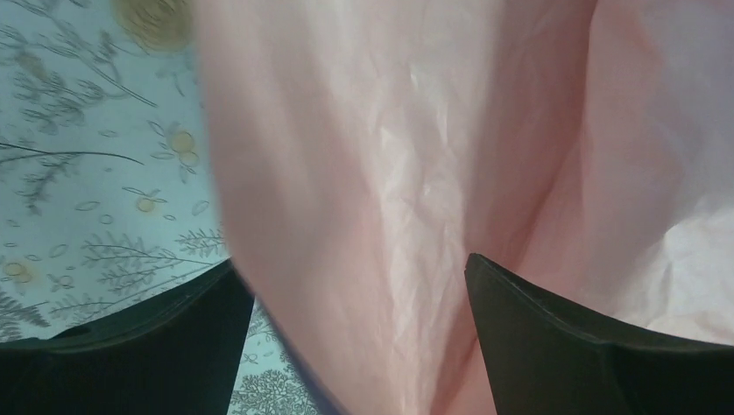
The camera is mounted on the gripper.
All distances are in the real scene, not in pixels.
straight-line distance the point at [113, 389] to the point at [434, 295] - 21.6 centimeters
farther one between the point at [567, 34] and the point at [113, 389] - The point at [567, 34]
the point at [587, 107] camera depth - 22.9 centimeters
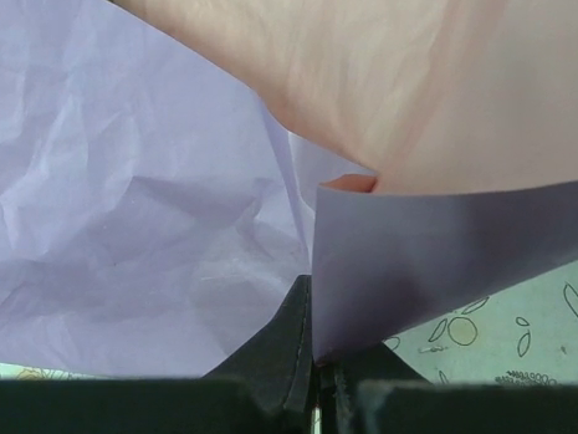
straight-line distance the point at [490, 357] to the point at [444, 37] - 10.1 centimeters
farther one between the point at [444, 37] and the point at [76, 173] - The point at [76, 173]
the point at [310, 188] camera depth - 18.1 centimeters
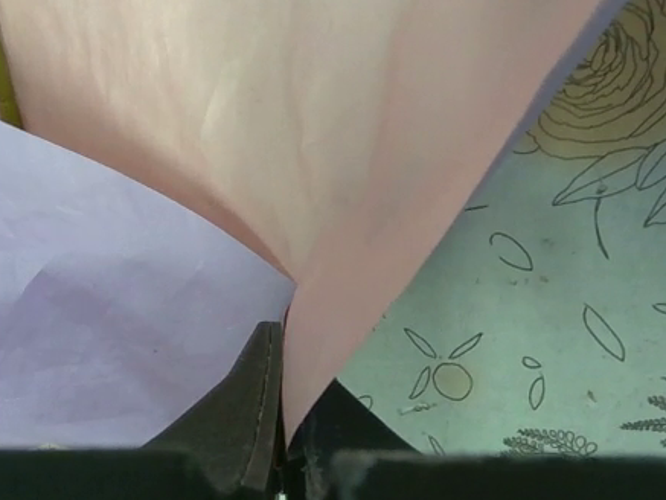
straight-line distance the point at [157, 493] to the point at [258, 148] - 14.1 centimeters
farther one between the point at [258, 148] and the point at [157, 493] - The point at [258, 148]
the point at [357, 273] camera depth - 15.7 centimeters
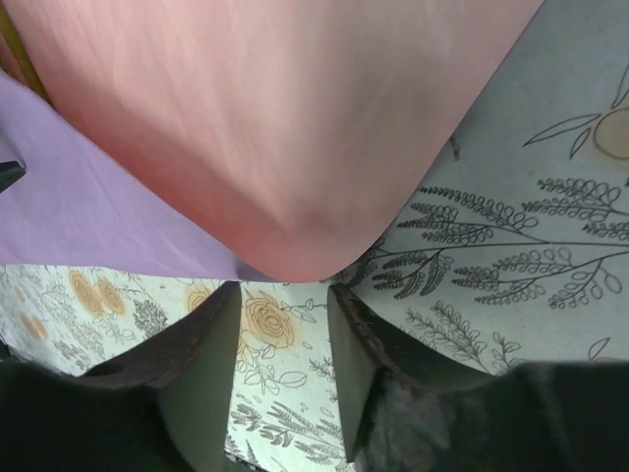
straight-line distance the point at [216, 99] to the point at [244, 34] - 2.4 centimeters
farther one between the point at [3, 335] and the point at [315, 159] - The point at [3, 335]
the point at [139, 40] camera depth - 15.0 centimeters
